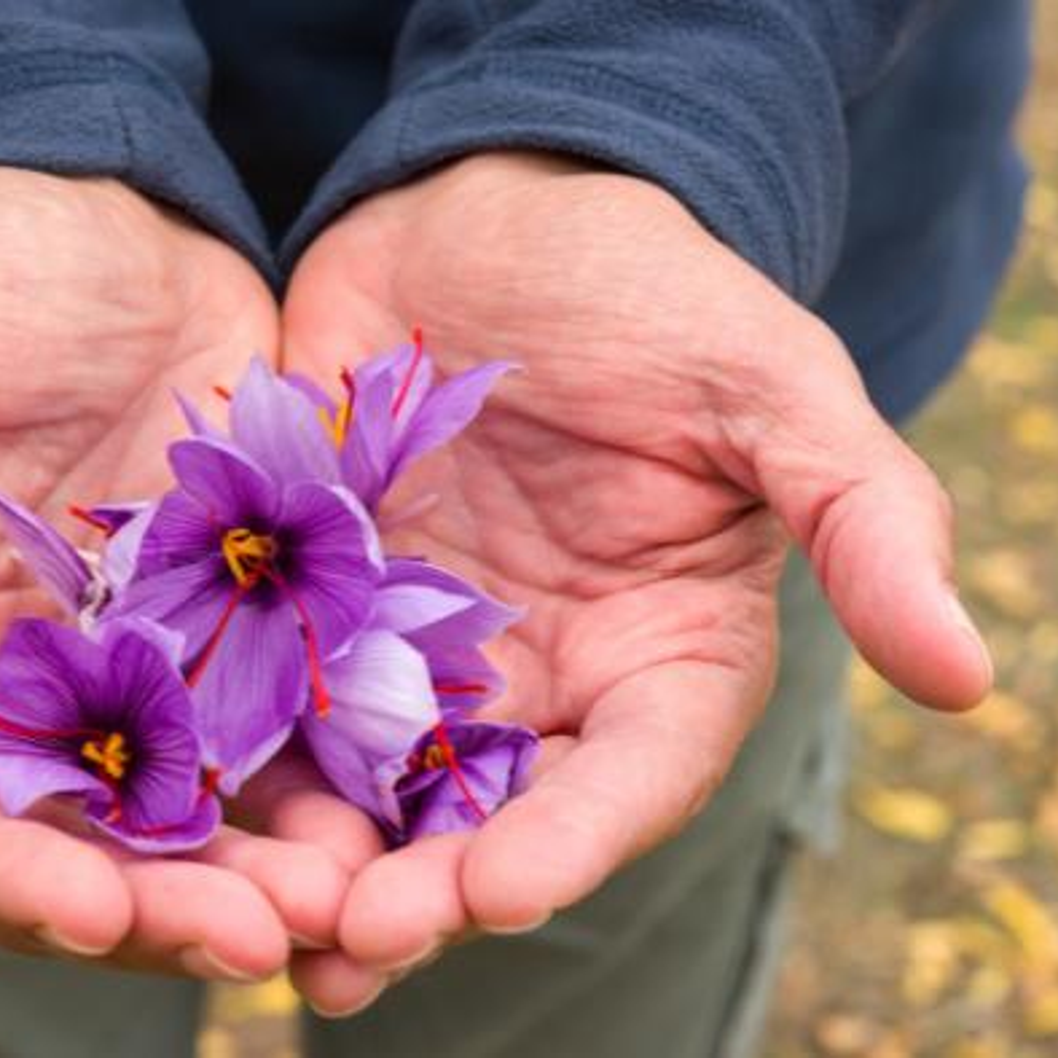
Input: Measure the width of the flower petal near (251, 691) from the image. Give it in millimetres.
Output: approx. 20 mm
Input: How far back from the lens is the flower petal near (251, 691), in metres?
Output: approx. 0.629 m
